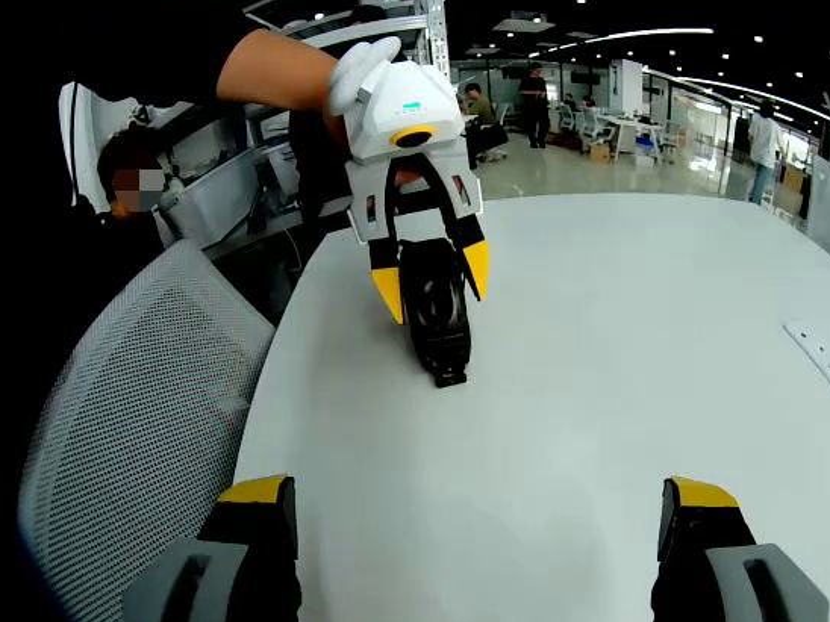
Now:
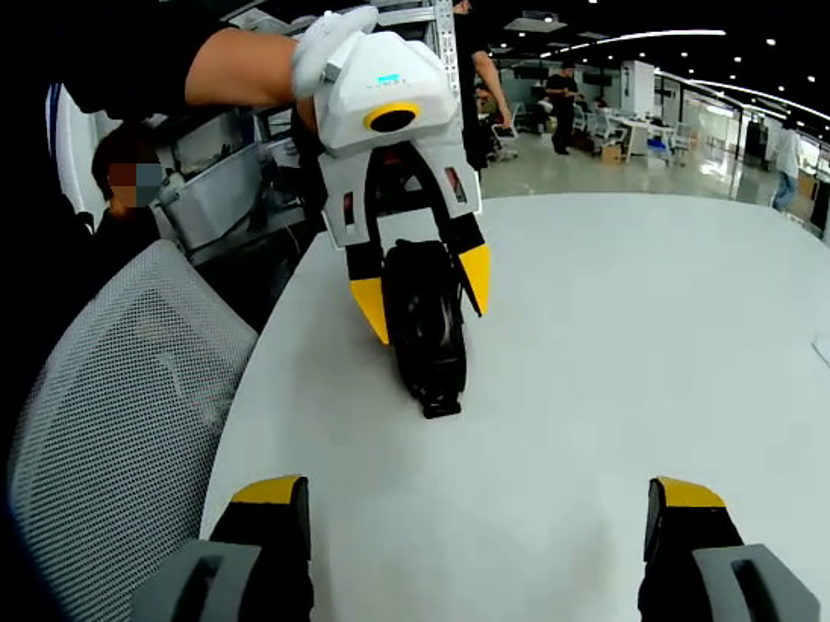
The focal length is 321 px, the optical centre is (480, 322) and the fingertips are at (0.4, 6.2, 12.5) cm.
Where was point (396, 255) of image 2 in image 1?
[406, 250]
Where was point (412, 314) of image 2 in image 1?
[428, 293]
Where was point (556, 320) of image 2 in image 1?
[547, 309]
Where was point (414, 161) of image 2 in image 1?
[426, 169]
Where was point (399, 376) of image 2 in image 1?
[413, 352]
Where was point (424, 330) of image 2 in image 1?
[437, 309]
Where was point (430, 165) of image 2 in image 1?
[440, 173]
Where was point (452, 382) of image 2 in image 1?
[460, 355]
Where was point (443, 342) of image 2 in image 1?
[451, 321]
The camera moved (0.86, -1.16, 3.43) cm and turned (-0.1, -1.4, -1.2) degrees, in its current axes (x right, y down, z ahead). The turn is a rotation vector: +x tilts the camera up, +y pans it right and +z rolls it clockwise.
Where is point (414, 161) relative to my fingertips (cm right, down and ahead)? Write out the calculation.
In image 1: (426, 169)
Lens distortion: too large to triangulate
Depth by eye ≈ 17.6 cm
Right of the camera ≈ -4.0 cm
Down from the camera ≈ -9.9 cm
Offset = (right, down, depth) − fingertips = (-4.0, -9.9, 17.6) − (0.4, 6.2, 12.5) = (-4.4, -16.1, 5.1) cm
If I closed now, would that point be between the fingertips? no
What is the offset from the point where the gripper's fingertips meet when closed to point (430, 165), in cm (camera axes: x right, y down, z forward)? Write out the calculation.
In image 1: (440, 173)
Lens distortion: small
Without the rotation = (440, 173) rotated by (0.1, 1.4, 1.2) degrees = (451, 172)
Disparity in x = 451 − 430 = 21 px
Pixels from centre = 451 − 480 = -29 px
Depth = (focal length × move right − pixels from centre × move ahead) ÷ disparity = (321 × 0.86 − (-29) × 3.43) ÷ 21 = (276.06 − (-99.47)) ÷ 21 = 375.53 ÷ 21 = 17.9 cm
Right of the camera ≈ -3.0 cm
Down from the camera ≈ -9.7 cm
Offset = (right, down, depth) − fingertips = (-3.0, -9.7, 17.9) − (0.4, 6.2, 12.5) = (-3.4, -15.9, 5.4) cm
If I closed now, would that point be between the fingertips? no
